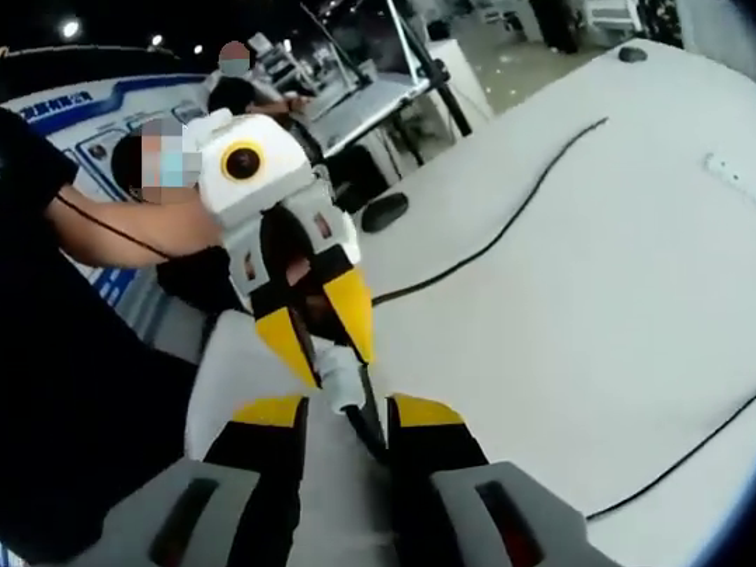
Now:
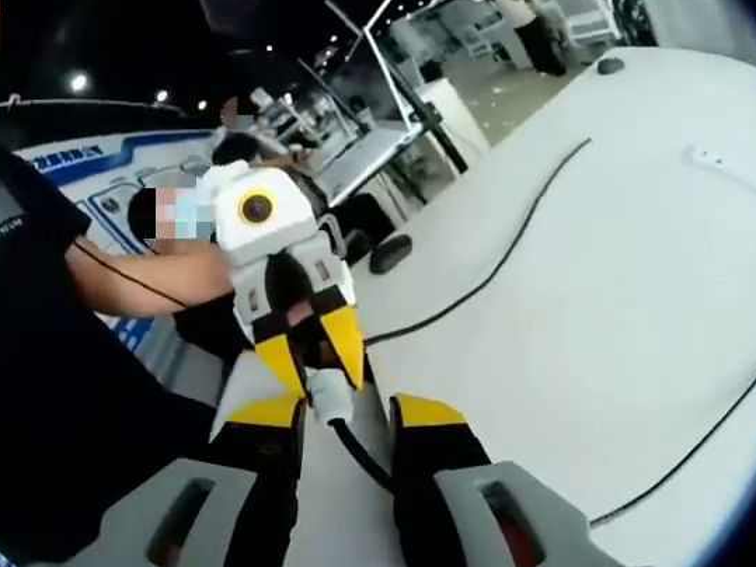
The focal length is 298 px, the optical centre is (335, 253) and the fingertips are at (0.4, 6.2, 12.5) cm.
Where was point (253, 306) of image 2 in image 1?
[249, 274]
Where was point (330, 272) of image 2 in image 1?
[332, 229]
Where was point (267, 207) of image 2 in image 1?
[254, 161]
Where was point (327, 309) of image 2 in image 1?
[330, 274]
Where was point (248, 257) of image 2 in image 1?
[238, 218]
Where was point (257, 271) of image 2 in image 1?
[251, 232]
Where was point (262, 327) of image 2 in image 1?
[262, 300]
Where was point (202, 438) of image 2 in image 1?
[185, 399]
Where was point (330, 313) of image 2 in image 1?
[334, 280]
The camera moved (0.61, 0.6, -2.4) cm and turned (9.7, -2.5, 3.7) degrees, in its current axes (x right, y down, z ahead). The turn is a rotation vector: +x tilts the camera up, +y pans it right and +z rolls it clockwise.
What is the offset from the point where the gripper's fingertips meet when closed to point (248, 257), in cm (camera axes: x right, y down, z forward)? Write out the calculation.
Match in image 1: (238, 218)
Lens distortion: too large to triangulate
Estimated depth ≈ 21.8 cm
Right of the camera ≈ -6.6 cm
Down from the camera ≈ 0.3 cm
Offset = (right, down, depth) - fingertips = (-6.6, 0.3, 21.8) - (0.4, 6.2, 12.5) = (-7.0, -5.9, 9.3) cm
Between the fingers? no
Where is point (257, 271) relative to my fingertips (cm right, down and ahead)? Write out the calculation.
Match in image 1: (251, 232)
Lens distortion: too large to triangulate
Estimated depth ≈ 21.9 cm
Right of the camera ≈ -5.9 cm
Down from the camera ≈ 1.4 cm
Offset = (right, down, depth) - fingertips = (-5.9, 1.4, 21.9) - (0.4, 6.2, 12.5) = (-6.3, -4.8, 9.4) cm
Between the fingers? no
